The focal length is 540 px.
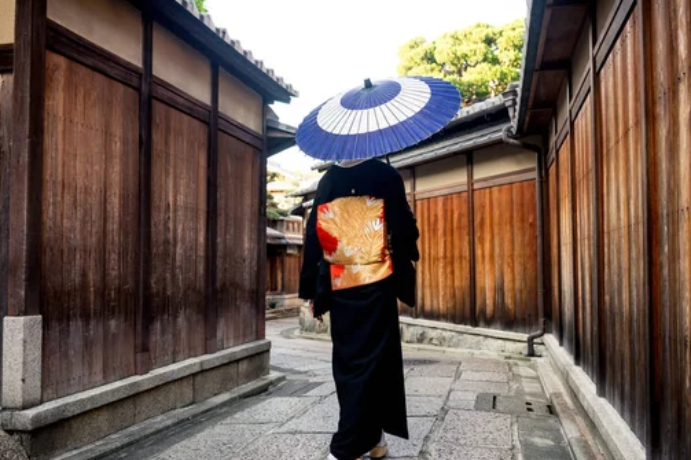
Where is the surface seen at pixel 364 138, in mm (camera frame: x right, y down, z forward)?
(138, -654, 3831)

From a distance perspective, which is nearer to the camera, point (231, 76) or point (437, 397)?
point (437, 397)

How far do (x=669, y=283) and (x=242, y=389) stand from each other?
5.15 m

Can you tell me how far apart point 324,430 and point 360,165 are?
2.37m

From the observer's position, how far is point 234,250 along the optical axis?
277 inches

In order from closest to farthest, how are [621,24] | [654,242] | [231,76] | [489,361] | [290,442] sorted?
[654,242] → [621,24] → [290,442] → [231,76] → [489,361]

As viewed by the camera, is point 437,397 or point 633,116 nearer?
point 633,116

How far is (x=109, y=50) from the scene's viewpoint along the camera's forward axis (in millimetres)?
4928

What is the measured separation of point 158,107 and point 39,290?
2315 millimetres

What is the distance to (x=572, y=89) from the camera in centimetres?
615

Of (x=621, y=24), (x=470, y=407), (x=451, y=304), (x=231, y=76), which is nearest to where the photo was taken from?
(x=621, y=24)

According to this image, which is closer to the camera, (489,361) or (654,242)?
(654,242)

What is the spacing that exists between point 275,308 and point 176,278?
17631 millimetres

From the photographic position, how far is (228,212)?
272 inches

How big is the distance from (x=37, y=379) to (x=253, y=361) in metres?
3.39

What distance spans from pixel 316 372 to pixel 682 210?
6525 mm

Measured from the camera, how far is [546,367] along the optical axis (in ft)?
24.0

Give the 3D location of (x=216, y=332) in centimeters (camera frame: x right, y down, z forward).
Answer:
(-156, 125, 652)

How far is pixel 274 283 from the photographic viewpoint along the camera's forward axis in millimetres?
24299

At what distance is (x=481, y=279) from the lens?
33.0 ft

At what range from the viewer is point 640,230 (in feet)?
10.2

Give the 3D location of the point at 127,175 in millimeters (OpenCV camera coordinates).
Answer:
(-2055, -516, 5125)

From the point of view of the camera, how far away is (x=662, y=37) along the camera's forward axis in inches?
107
